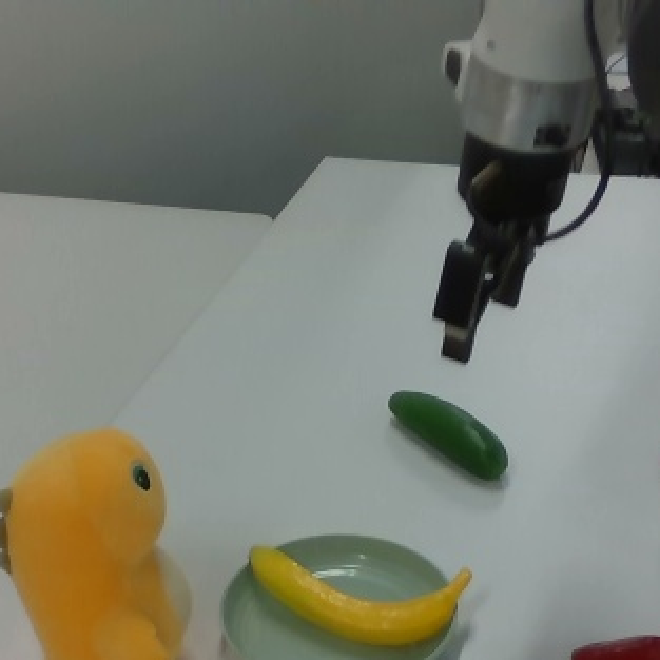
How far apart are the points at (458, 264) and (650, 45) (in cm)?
20.4
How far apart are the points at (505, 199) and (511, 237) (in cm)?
4.4
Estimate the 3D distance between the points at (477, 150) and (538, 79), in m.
0.072
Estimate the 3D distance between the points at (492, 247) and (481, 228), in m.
0.015
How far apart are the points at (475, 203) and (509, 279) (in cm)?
12.7
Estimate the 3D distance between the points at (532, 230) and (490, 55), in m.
0.151
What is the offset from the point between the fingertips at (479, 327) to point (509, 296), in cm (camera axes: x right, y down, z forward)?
2.7, -2.8, 2.1
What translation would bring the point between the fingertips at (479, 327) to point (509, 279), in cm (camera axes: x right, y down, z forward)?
2.5, -4.0, 1.3
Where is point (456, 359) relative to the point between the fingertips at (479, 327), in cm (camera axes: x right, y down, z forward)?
-2.4, 2.9, -4.0
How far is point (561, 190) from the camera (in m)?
0.888
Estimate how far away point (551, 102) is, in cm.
82.1
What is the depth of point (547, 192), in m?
0.876
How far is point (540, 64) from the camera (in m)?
0.806
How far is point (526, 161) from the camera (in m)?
0.861
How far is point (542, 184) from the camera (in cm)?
87.0
